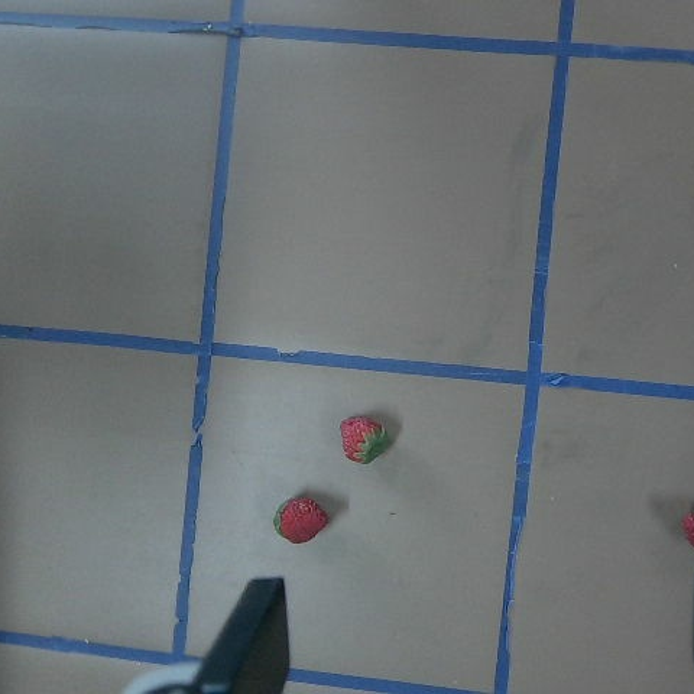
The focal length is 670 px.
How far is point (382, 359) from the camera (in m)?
0.49
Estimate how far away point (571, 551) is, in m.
0.49
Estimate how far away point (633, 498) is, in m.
0.49
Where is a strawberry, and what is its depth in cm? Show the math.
Location: (365, 437)
Endpoints: (352, 417), (373, 458)
Size in the image = √((373 − 352)² + (458 − 417)²) = 46 px
Physical size ≈ 3.3 cm
Depth = focal length × physical size / size in the image = 670 × 3.3 / 46 = 48.1 cm
